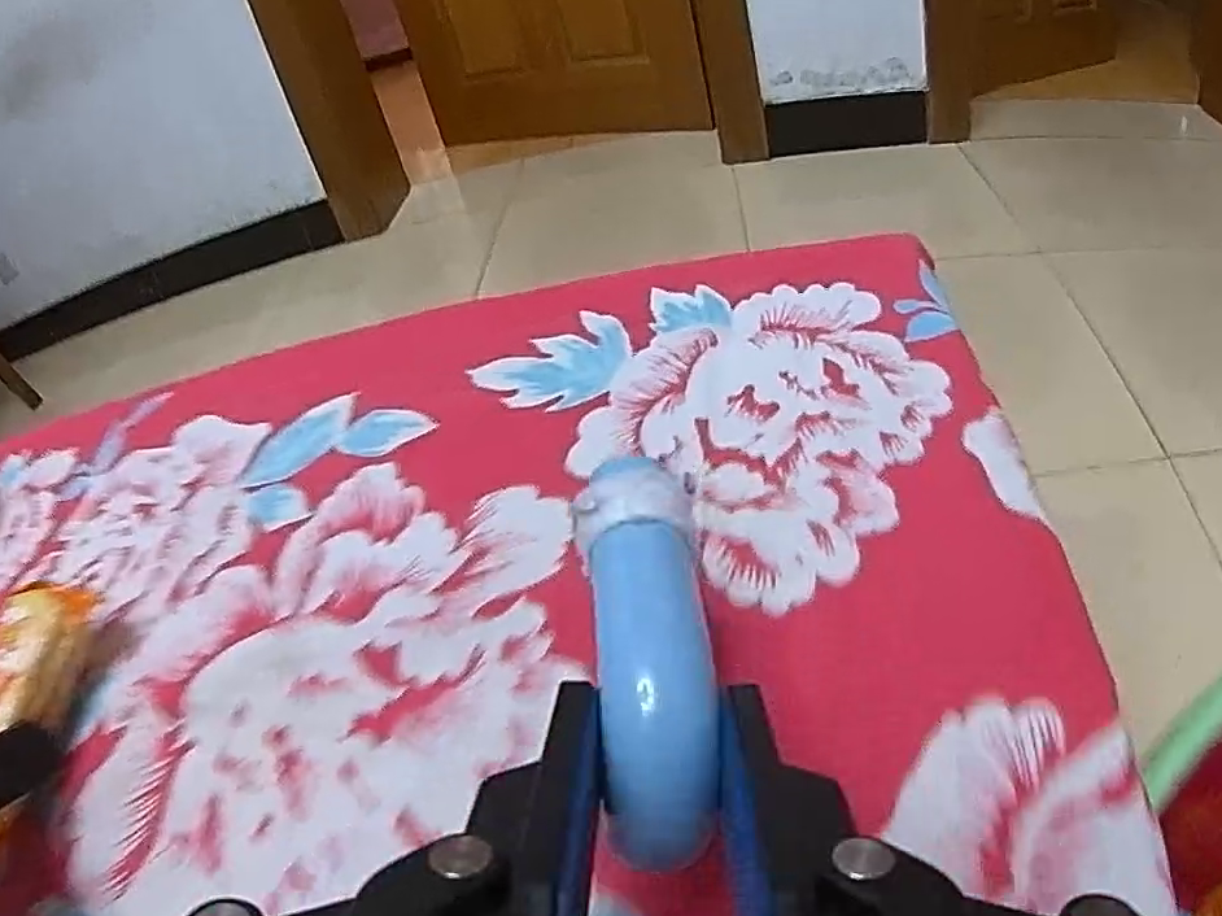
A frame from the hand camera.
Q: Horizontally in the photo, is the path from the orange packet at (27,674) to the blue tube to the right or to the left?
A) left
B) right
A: B)
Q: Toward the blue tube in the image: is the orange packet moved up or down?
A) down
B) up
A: B)
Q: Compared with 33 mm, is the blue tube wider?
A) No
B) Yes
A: A)
